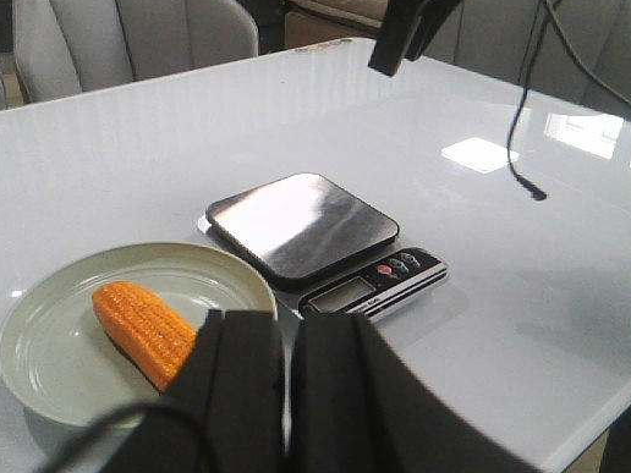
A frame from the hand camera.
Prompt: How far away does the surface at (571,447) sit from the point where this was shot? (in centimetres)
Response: 40.4 centimetres

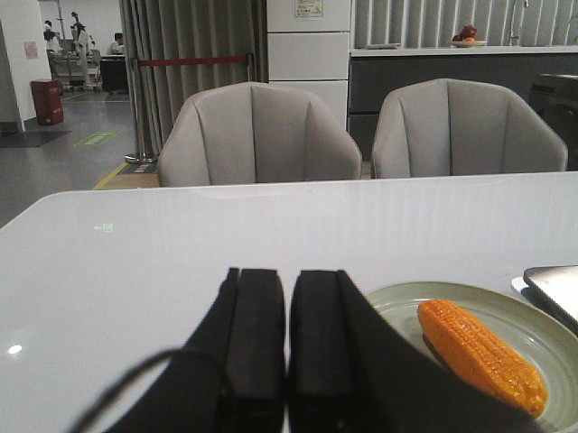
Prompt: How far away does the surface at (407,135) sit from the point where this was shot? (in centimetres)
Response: 117.9 centimetres

